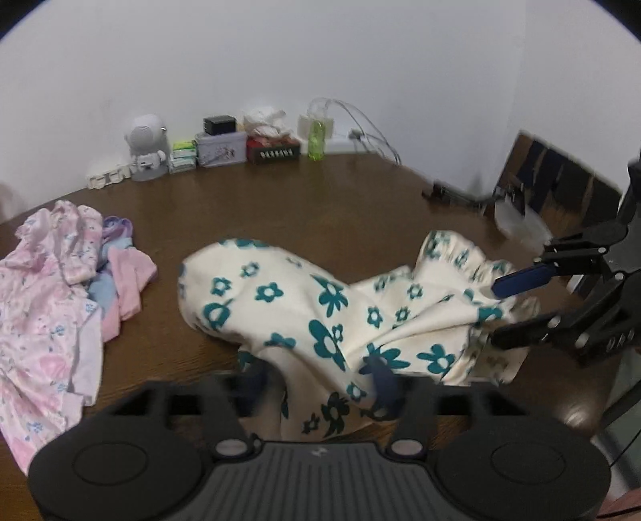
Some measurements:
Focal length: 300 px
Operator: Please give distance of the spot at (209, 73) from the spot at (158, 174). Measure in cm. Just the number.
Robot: 21.9
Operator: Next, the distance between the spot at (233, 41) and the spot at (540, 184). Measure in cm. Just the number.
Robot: 78.1
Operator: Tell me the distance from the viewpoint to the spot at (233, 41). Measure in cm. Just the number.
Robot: 39.6
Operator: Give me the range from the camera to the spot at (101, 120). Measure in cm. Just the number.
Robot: 37.2
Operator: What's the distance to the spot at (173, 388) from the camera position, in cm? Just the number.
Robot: 8.1
